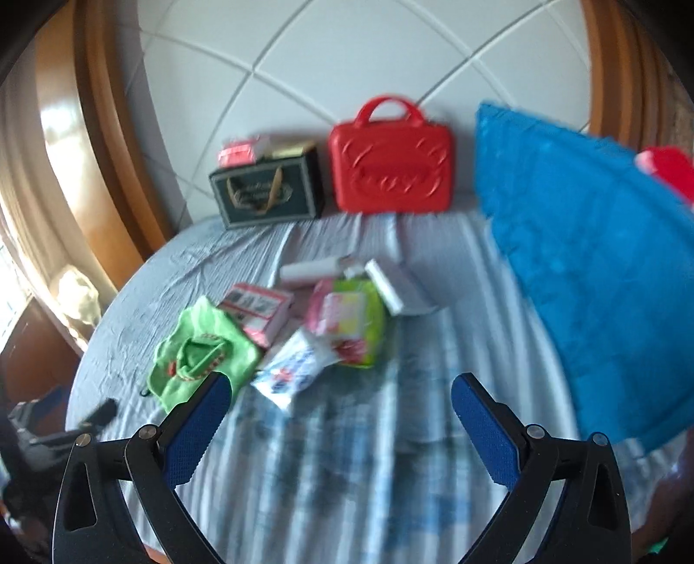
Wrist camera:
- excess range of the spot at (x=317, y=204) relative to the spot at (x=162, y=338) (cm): 23.4
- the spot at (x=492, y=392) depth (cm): 28.4
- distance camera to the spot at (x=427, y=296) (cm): 42.4
